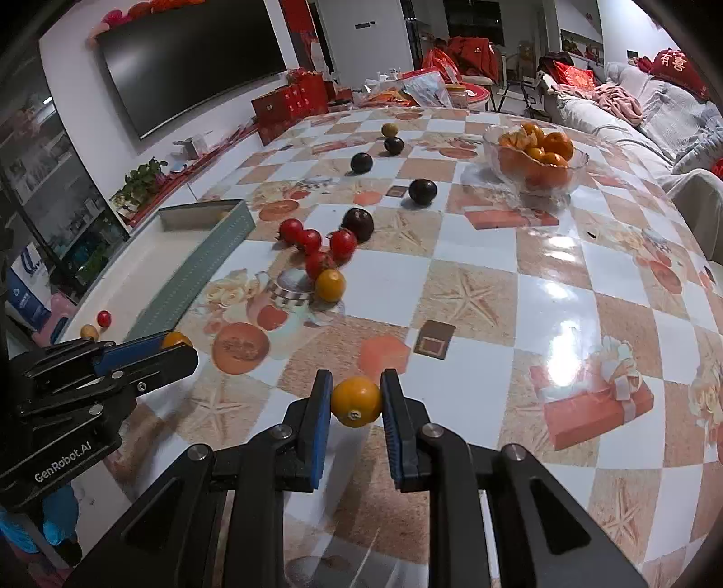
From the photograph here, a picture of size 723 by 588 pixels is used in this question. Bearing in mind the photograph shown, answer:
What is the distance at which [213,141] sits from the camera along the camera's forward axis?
176.2 cm

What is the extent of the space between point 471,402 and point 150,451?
0.214m

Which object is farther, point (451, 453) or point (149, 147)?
point (149, 147)

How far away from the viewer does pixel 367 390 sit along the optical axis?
106 millimetres

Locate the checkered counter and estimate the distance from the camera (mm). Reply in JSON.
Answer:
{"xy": [470, 290], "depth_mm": 174}

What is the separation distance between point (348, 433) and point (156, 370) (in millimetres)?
103

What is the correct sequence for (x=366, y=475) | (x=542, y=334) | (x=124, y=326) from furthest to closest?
(x=124, y=326)
(x=542, y=334)
(x=366, y=475)

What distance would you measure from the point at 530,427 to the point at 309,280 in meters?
0.179

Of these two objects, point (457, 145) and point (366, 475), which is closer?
point (366, 475)

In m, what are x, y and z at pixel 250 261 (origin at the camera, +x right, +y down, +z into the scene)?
(-0.097, -0.045, 0.243)

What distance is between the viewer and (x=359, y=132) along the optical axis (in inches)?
16.39

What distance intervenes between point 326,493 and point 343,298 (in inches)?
4.92

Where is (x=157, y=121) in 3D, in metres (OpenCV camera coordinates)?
(-1.391, -1.328, 1.243)

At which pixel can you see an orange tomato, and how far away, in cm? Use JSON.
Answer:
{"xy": [355, 401], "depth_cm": 10.4}

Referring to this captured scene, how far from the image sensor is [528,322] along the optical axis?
14.9cm

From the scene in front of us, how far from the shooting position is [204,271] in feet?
0.750

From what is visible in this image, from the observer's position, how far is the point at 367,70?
122.67 inches

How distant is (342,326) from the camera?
17.8 cm

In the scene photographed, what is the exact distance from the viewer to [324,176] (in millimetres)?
322
